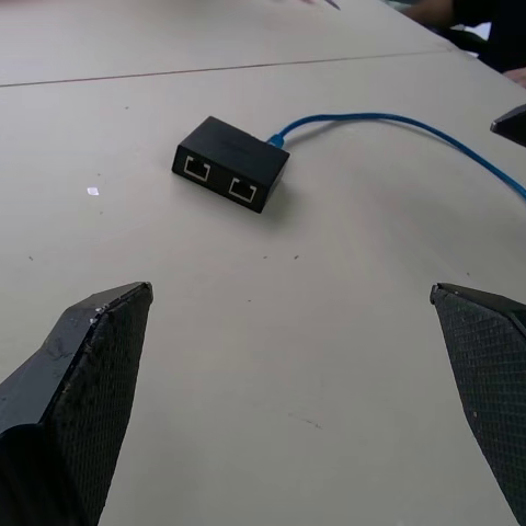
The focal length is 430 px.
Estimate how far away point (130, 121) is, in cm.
25.9
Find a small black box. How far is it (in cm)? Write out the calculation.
Location: (225, 159)
Endpoints: (185, 140), (275, 184)
Apparent size = √((275 − 185)² + (184 − 140)²) = 100 px
Actual size ≈ 5.5 cm
Depth = focal length × actual size / apparent size = 430 × 5.5 / 100 = 23.6 cm
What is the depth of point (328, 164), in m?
0.290
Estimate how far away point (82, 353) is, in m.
0.066
